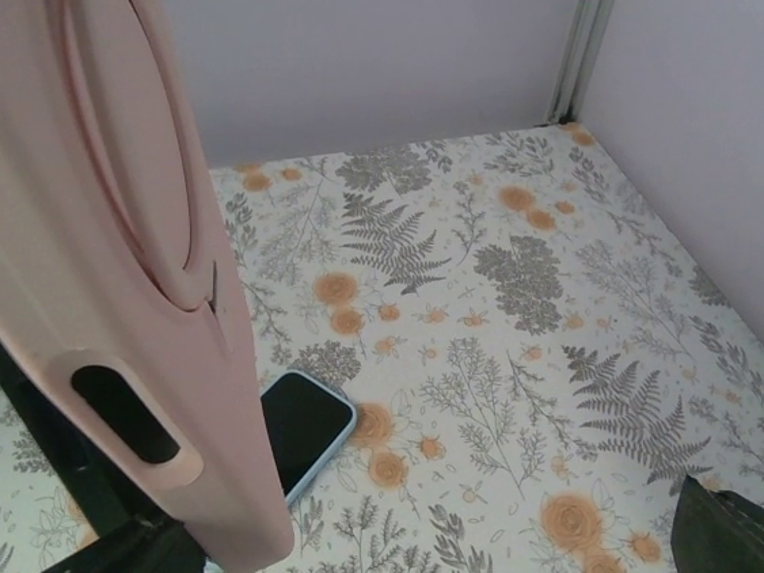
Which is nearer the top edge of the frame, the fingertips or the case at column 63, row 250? The case at column 63, row 250.
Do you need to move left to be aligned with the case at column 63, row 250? Yes.
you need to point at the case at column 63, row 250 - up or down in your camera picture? up
